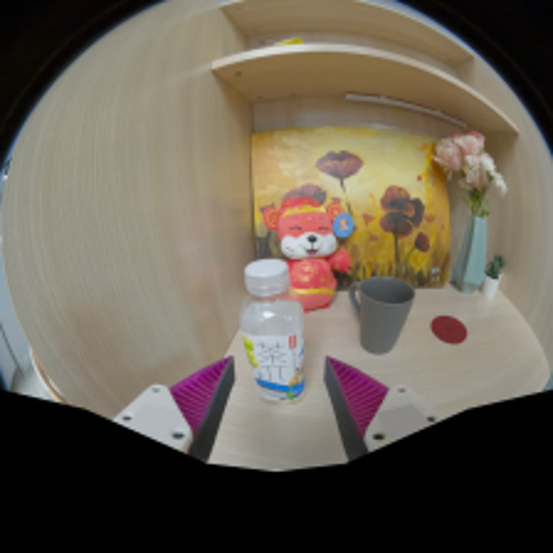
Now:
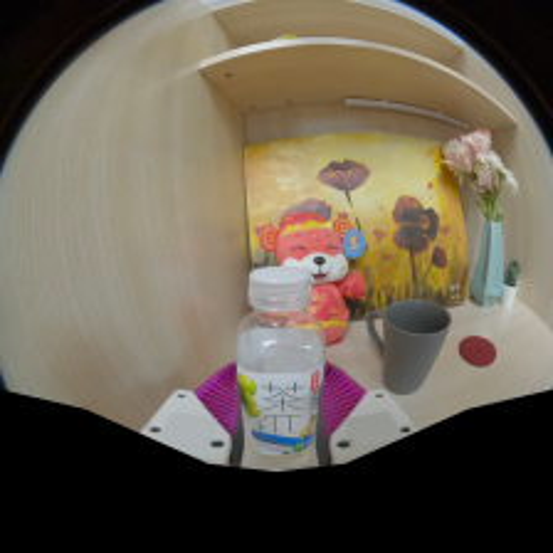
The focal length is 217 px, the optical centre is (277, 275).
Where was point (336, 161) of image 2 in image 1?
[334, 152]
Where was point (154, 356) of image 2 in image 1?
[184, 311]
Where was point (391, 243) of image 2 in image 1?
[377, 226]
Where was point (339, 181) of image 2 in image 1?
[335, 169]
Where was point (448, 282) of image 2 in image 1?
[429, 265]
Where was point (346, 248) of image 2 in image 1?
[336, 228]
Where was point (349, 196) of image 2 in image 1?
[343, 183]
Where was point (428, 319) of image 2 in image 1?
[398, 294]
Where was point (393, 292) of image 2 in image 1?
[377, 268]
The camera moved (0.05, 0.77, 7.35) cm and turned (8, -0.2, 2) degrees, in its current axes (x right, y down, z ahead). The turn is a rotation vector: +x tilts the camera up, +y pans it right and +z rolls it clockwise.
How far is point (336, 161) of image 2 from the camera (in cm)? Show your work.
Match in image 1: (334, 152)
Lens distortion: too large to triangulate
Depth by eye ≈ 39.1 cm
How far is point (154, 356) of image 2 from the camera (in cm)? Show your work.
Match in image 1: (184, 311)
Lens distortion: too large to triangulate
Depth by eye ≈ 16.1 cm
